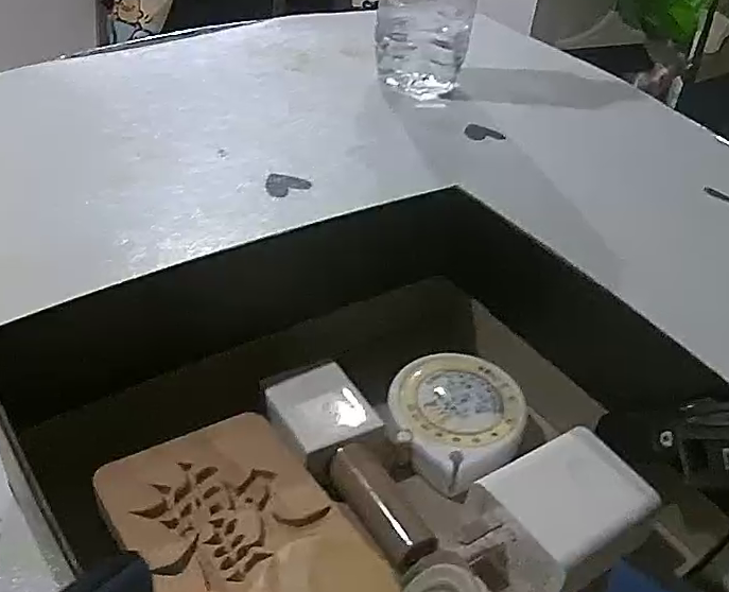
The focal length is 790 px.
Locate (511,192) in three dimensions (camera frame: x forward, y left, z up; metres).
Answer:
(0.470, -0.088, 0.063)

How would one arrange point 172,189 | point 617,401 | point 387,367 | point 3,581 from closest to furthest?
point 3,581, point 617,401, point 387,367, point 172,189

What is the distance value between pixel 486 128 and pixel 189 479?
37.2 cm

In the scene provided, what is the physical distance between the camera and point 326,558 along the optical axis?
19.6cm

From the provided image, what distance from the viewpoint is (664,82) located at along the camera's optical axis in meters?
1.855

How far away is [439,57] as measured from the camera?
1.851 feet

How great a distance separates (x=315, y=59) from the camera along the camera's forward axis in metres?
0.610

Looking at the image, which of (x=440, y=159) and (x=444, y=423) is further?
(x=440, y=159)

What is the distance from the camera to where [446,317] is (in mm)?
339

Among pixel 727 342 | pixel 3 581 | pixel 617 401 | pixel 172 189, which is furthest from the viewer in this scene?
pixel 172 189

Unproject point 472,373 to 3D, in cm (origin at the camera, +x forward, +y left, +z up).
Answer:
(30.2, -4.1, -3.0)

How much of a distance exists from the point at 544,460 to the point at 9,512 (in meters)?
0.185

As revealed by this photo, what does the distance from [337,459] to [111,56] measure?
450 mm

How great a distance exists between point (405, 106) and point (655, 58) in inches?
63.11

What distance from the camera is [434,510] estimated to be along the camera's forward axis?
0.267m

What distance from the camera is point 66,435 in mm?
255

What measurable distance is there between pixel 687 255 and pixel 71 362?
34.5 centimetres

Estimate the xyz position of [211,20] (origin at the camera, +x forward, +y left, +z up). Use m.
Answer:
(1.286, 0.260, 0.474)

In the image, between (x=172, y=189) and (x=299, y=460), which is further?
(x=172, y=189)

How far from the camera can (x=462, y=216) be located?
0.319 metres

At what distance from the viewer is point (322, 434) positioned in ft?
0.870

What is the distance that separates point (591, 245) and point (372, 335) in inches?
6.55

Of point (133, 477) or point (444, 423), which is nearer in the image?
point (133, 477)
